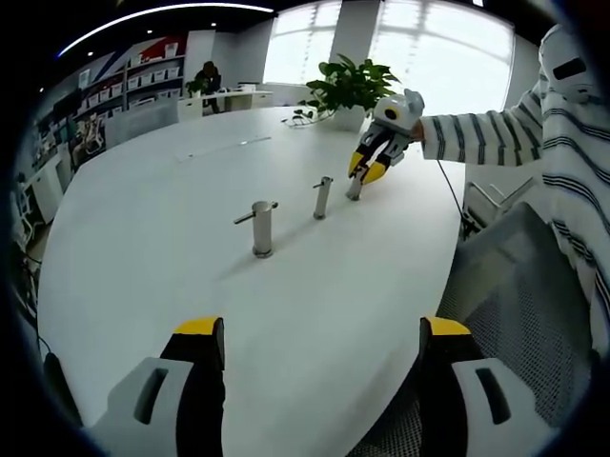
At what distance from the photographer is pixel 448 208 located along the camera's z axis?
419 millimetres

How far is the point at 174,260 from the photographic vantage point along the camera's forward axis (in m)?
0.196

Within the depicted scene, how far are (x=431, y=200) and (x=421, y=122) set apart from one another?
0.187 m

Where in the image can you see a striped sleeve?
(496, 133)

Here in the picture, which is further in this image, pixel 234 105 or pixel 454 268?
pixel 234 105

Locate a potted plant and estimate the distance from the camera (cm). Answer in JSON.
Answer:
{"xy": [352, 86], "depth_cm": 65.5}

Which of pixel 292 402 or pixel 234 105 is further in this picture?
pixel 234 105

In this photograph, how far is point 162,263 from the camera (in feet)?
0.615

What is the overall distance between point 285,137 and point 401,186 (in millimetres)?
383

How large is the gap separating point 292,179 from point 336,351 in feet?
1.009

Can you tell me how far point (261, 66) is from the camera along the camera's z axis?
2858mm

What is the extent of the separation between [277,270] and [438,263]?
23.4cm

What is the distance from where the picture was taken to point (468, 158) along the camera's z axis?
0.314 metres

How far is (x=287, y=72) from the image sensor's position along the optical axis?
105.83 inches

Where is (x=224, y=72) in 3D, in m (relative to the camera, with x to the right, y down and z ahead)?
(-2.262, -3.846, 3.299)

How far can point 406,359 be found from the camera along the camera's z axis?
6.15 inches

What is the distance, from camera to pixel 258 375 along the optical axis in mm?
131

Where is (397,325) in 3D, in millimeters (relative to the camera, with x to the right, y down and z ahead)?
(84, 98, 186)

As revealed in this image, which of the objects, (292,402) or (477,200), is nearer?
(292,402)
